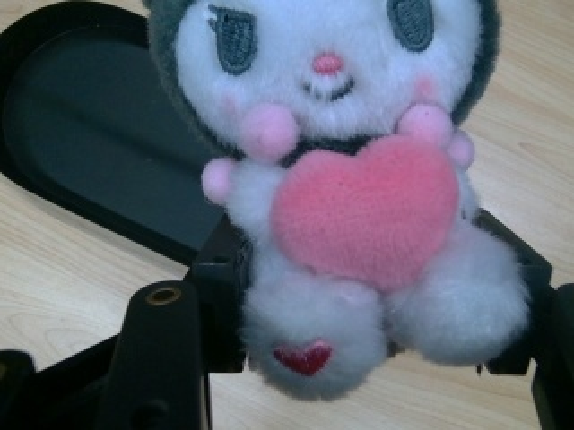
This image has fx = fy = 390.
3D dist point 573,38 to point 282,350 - 39.3 centimetres.
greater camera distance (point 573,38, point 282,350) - Point 573,38.
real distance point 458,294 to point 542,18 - 37.0 centimetres.
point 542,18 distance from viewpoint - 32.1 centimetres.
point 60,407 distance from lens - 6.5 centimetres.
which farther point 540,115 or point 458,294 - Point 540,115.
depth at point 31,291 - 31.2 centimetres.
